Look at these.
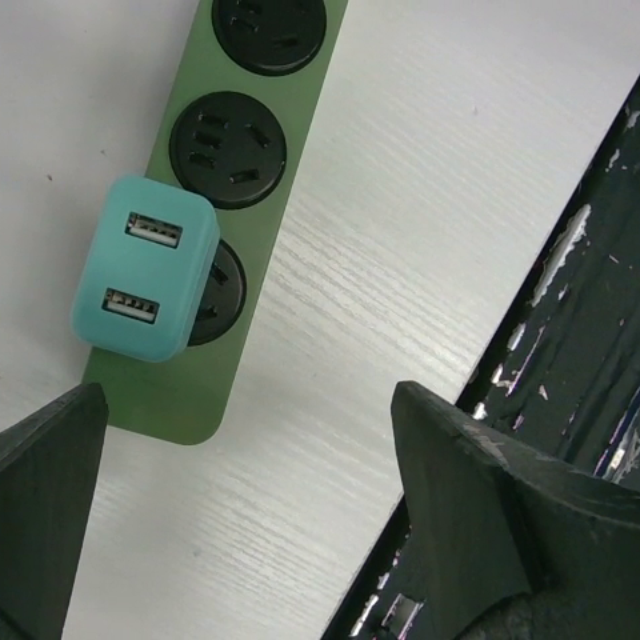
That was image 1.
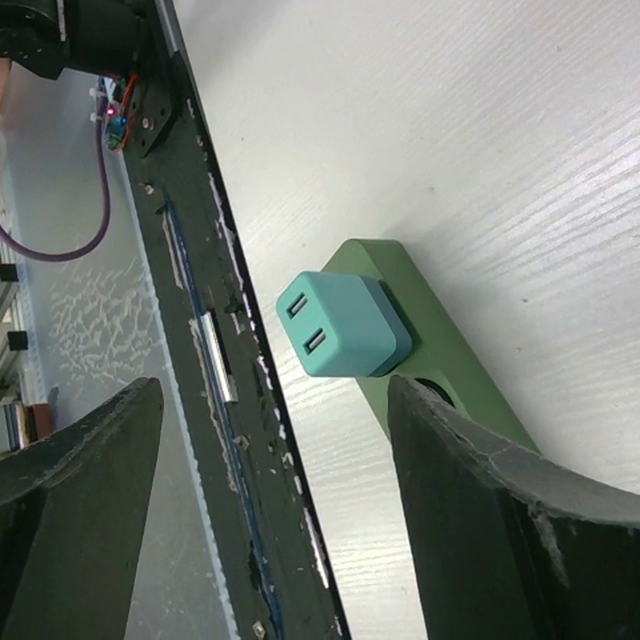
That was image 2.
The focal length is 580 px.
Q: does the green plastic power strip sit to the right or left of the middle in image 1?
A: Left.
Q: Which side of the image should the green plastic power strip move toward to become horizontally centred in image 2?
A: Left.
